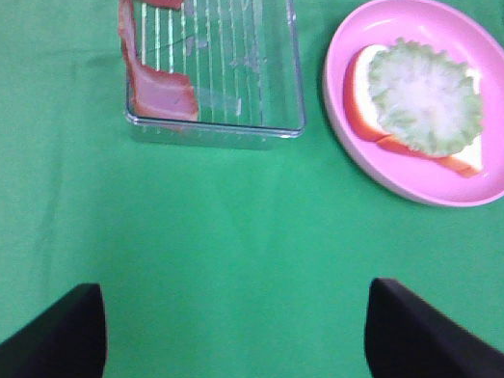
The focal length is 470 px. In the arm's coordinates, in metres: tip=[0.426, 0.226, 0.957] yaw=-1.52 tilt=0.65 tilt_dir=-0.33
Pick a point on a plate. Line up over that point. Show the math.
Plate: at (425, 20)
Where the gripper would land: (136, 307)
Error right in the picture ≈ 0.261 m
Error up in the picture ≈ 0.276 m
Picture right, in the arm's axes = (cos(yaw), sin(yaw)) = (cos(-1.52), sin(-1.52)) = (0.051, -0.999)
Picture up, in the arm's axes = (-sin(yaw), cos(yaw)) = (0.999, 0.051)
Move = error right × picture right + error up × picture up = 0.261 × (0.051, -0.999) + 0.276 × (0.999, 0.051) = (0.289, -0.247) m
Goal = tip + move = (0.426, 0.226) + (0.289, -0.247) = (0.715, -0.021) m
Length of the move = √(0.289² + (-0.247)²) = 0.380 m
Already lined up (within 0.02 m)? 0.380 ≥ 0.02, so no
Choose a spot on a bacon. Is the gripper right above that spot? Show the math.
Bacon: at (164, 94)
Where the gripper would land: (136, 307)
Error right in the picture ≈ 0.011 m
Error up in the picture ≈ 0.165 m
Picture right, in the arm's axes = (cos(yaw), sin(yaw)) = (cos(-1.52), sin(-1.52)) = (0.051, -0.999)
Picture up, in the arm's axes = (-sin(yaw), cos(yaw)) = (0.999, 0.051)
Move = error right × picture right + error up × picture up = 0.011 × (0.051, -0.999) + 0.165 × (0.999, 0.051) = (0.165, -0.003) m
Goal = tip + move = (0.426, 0.226) + (0.165, -0.003) = (0.591, 0.223) m
Length of the move = √(0.165² + (-0.003)²) = 0.165 m
Lined up (within 0.02 m)? 0.165 ≥ 0.02, so no
